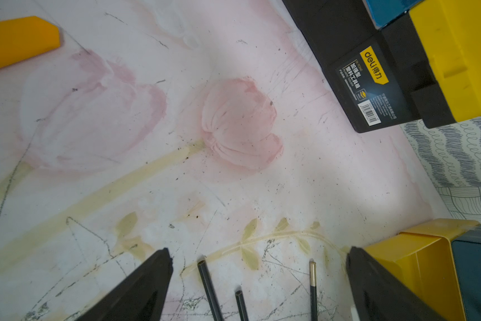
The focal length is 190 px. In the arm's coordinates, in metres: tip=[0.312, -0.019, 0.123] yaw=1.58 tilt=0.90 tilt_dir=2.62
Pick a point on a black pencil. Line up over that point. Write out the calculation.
Black pencil: at (202, 267)
Going straight down, the gripper lands at: (201, 236)
Error right in the picture ≈ 0.002 m
Error up in the picture ≈ -0.024 m
Picture right, in the arm's axes = (cos(yaw), sin(yaw)) = (cos(1.58), sin(1.58)) = (-0.009, 1.000)
Picture up, in the arm's axes = (-sin(yaw), cos(yaw)) = (-1.000, -0.009)
Move = error right × picture right + error up × picture up = 0.002 × (-0.009, 1.000) + (-0.024) × (-1.000, -0.009) = (0.024, 0.002) m
Target = tip + move = (0.312, -0.019) + (0.024, 0.002) = (0.336, -0.017) m
Length of the move = √(0.024² + 0.002²) = 0.024 m
Already lined up (within 0.02 m)? 0.024 ≥ 0.02, so no
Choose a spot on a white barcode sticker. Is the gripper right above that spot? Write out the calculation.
White barcode sticker: at (366, 108)
Going straight down, the gripper lands at: (201, 236)
Error right in the picture ≈ 0.239 m
Error up in the picture ≈ 0.173 m
Picture right, in the arm's axes = (cos(yaw), sin(yaw)) = (cos(1.58), sin(1.58)) = (-0.009, 1.000)
Picture up, in the arm's axes = (-sin(yaw), cos(yaw)) = (-1.000, -0.009)
Move = error right × picture right + error up × picture up = 0.239 × (-0.009, 1.000) + 0.173 × (-1.000, -0.009) = (-0.175, 0.237) m
Target = tip + move = (0.312, -0.019) + (-0.175, 0.237) = (0.137, 0.218) m
Length of the move = √((-0.175)² + 0.237²) = 0.295 m
Lined up (within 0.02 m)? 0.295 ≥ 0.02, so no
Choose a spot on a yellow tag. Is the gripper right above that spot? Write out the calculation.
Yellow tag: at (368, 55)
Going straight down, the gripper lands at: (201, 236)
Error right in the picture ≈ 0.189 m
Error up in the picture ≈ 0.217 m
Picture right, in the arm's axes = (cos(yaw), sin(yaw)) = (cos(1.58), sin(1.58)) = (-0.009, 1.000)
Picture up, in the arm's axes = (-sin(yaw), cos(yaw)) = (-1.000, -0.009)
Move = error right × picture right + error up × picture up = 0.189 × (-0.009, 1.000) + 0.217 × (-1.000, -0.009) = (-0.219, 0.187) m
Target = tip + move = (0.312, -0.019) + (-0.219, 0.187) = (0.093, 0.168) m
Length of the move = √((-0.219)² + 0.187²) = 0.288 m
Lined up (within 0.02 m)? 0.288 ≥ 0.02, so no
